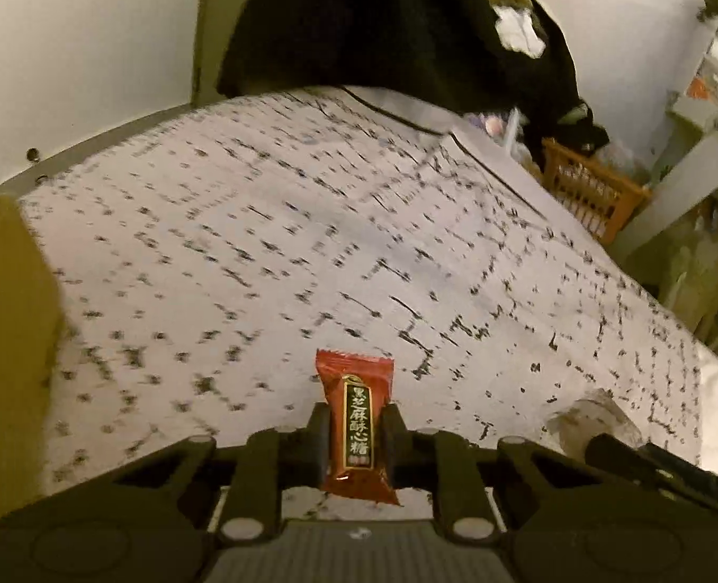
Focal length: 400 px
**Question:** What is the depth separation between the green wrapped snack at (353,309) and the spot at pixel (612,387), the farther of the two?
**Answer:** No green wrapped snack in view.

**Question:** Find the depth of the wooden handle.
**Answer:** Wooden handle not found.

**Question:** Locate the red wrapped candy with one point.
**Answer:** (357,427)

